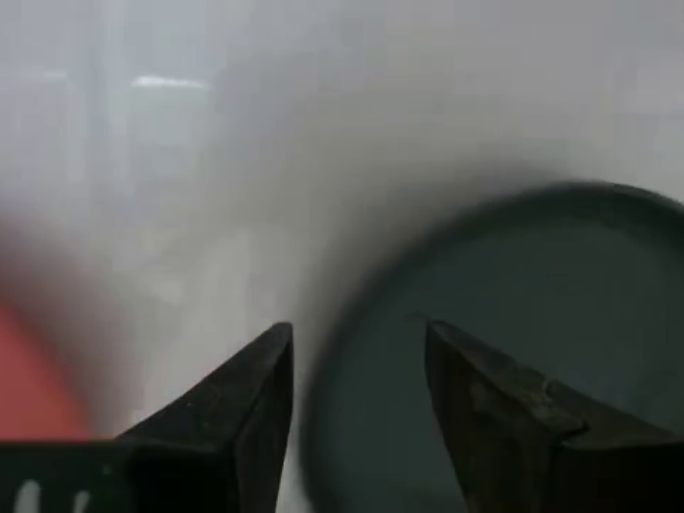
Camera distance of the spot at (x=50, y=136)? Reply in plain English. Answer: Roughly 157 mm.
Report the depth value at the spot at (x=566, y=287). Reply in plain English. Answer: Somewhere near 220 mm.
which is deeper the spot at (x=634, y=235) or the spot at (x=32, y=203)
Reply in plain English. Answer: The spot at (x=634, y=235) is the farther one.
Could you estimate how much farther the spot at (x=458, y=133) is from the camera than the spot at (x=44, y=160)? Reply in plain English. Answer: Approximately 27 mm.
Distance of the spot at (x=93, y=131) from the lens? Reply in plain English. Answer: 159 mm.
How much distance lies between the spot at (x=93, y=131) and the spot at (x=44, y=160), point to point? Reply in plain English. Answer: Around 20 mm.
